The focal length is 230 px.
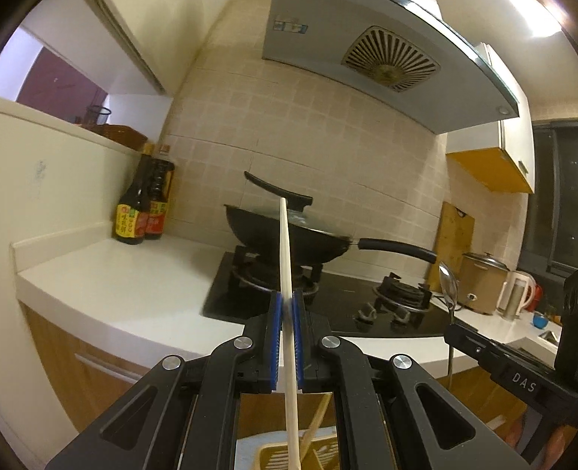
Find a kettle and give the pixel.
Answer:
(518, 293)

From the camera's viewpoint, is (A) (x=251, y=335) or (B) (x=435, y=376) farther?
(B) (x=435, y=376)

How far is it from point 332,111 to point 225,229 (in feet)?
2.04

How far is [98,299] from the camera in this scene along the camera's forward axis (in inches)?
9.34

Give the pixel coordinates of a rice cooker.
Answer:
(482, 282)

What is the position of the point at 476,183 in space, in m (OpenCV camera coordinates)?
(1.121, -0.320, 1.009)

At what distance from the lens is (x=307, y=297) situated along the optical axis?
0.51 meters

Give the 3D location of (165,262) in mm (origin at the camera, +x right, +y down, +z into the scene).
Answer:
(-291, 63, 483)

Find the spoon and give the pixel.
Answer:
(448,289)

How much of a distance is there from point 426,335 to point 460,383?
0.24 metres

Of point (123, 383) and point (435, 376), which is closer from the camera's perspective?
point (123, 383)

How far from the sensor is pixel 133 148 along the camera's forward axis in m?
0.55

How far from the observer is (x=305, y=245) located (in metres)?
0.46

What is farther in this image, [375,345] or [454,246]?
[454,246]

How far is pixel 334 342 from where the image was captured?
0.08m

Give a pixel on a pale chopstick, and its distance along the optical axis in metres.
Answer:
(285, 256), 0.149 metres

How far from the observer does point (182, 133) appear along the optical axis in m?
0.73

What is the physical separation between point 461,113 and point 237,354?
3.587ft

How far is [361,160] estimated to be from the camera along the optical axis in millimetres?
865

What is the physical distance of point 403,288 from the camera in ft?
2.13

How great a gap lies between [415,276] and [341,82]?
95.4cm
